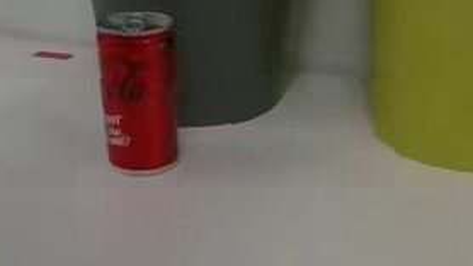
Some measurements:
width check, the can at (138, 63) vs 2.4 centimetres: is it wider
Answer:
Yes
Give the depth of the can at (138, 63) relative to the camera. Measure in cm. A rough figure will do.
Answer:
~43 centimetres
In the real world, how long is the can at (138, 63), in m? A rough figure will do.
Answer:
~0.11 metres
